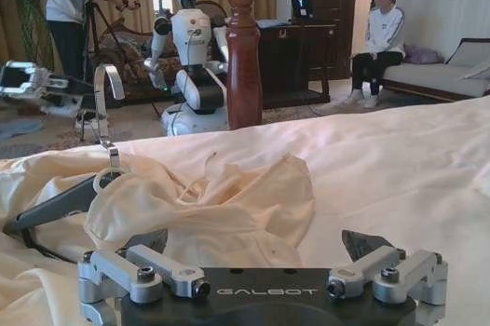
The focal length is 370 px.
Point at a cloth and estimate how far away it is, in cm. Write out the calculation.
Location: (385, 33)
Edge pixels: (366, 31), (403, 31)
Apparent size = 403 - 366 = 37 px
Actual size ≈ 36.5 cm
Depth = focal length × actual size / apparent size = 370 × 36.5 / 37 = 365.0 cm
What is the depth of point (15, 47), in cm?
428.6
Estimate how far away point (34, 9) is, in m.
4.050
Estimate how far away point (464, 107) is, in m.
0.987
